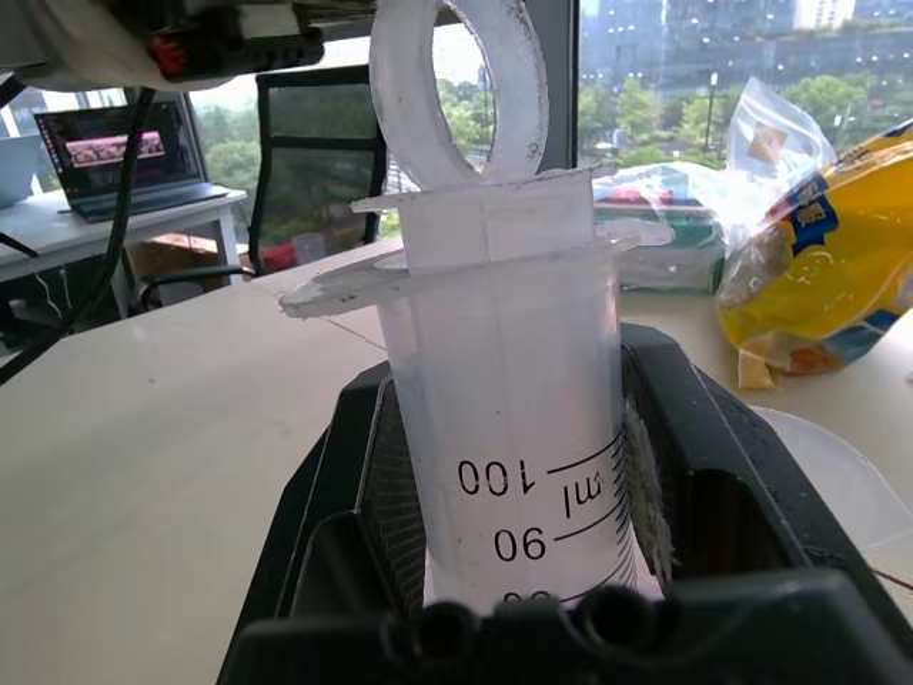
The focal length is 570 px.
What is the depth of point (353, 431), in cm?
7.4
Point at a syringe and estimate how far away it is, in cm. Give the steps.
Position in the image: (500, 430)
Opposite edges: (281, 306), (617, 305)
Size in the image = √((617 − 281)² + (306 − 305)²) = 336 px
Real size ≈ 4.4 cm
Distance from the camera = focal length × real size / size in the image = 570 × 4.4 / 336 = 7.5 cm
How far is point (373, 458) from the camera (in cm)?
7.0
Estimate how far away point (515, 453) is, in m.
0.075
